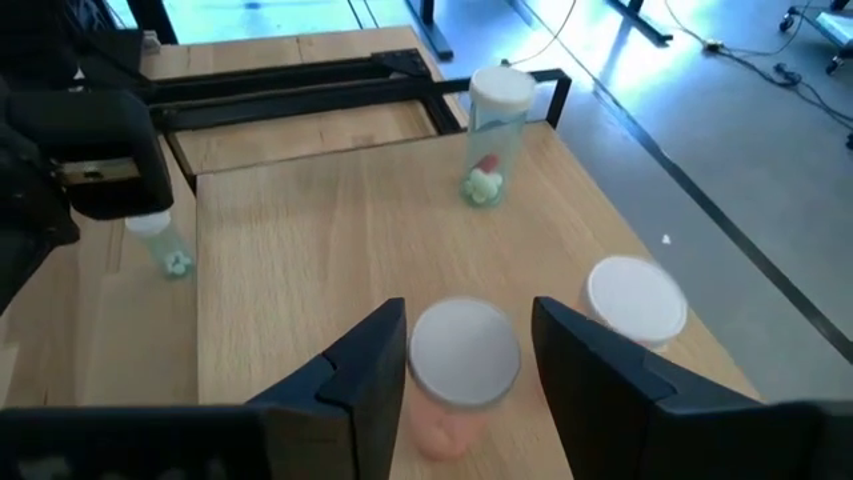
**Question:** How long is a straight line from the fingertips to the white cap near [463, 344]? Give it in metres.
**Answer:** ~0.011 metres

